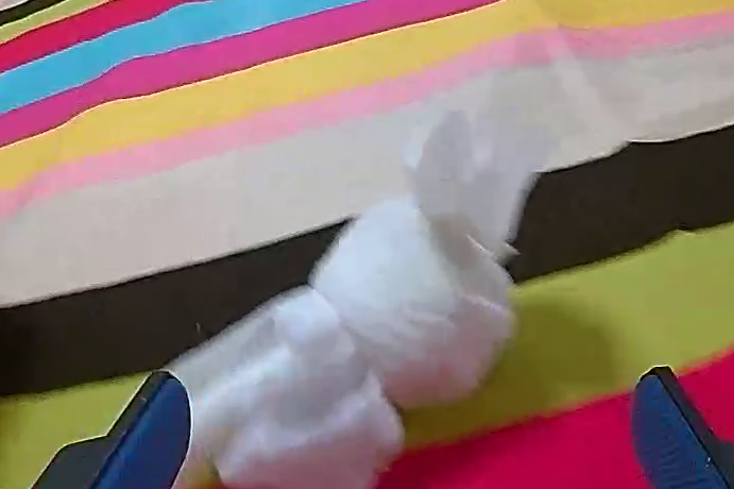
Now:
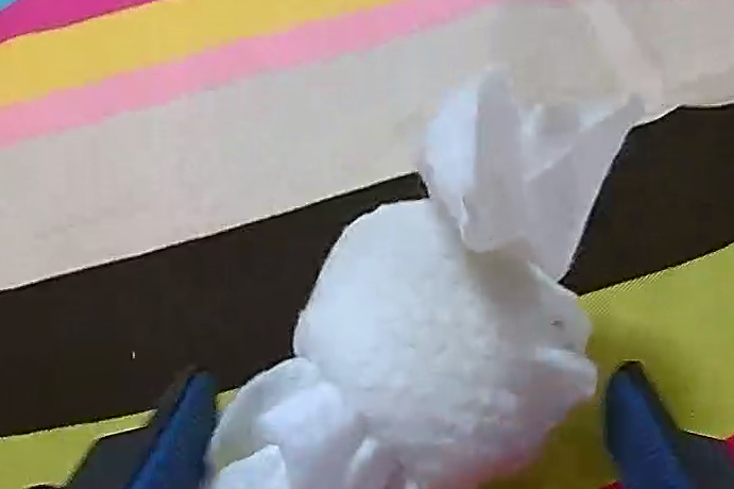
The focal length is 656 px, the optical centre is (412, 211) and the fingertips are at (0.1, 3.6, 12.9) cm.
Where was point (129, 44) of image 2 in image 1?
[201, 107]
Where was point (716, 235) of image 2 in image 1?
[649, 234]
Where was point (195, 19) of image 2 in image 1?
[257, 87]
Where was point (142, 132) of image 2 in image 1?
[210, 173]
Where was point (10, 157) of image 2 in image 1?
[102, 192]
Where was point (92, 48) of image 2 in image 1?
[171, 110]
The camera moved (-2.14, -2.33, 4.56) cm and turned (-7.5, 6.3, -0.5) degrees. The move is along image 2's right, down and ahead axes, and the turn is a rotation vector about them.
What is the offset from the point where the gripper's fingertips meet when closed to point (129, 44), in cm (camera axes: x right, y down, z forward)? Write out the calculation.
Match in image 1: (201, 107)
Lens distortion: too large to triangulate
Depth by eye: about 22.1 cm
Right of the camera: about -10.5 cm
Down from the camera: about -6.2 cm
From the fingertips = (right, down, depth) - fingertips = (-10.5, -6.2, 22.1) - (0.1, 3.6, 12.9) = (-10.6, -9.8, 9.2) cm
Between the fingers? no
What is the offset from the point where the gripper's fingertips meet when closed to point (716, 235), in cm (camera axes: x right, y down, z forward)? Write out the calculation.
Match in image 1: (649, 234)
Lens distortion: noticeable, but triangulation still works here
With the camera's turn undone = (649, 234) rotated by (7.5, -6.3, 0.5) degrees = (571, 150)
Shift in x = 571 - 716 = -145 px
Pixels from centre = 571 - 412 = 159 px
Depth = (focal length * move right - pixels from centre * move ahead) / shift = (656 * (-2.14) - 159 * 4.56) / (-145) = (-1403.84 - 725.04) / (-145) = -2128.88 / (-145) = 14.7 cm
Right of the camera: about 7.3 cm
Down from the camera: about 0.6 cm
From the fingertips = (right, down, depth) - fingertips = (7.3, 0.6, 14.7) - (0.1, 3.6, 12.9) = (7.2, -3.0, 1.8) cm
Between the fingers? no
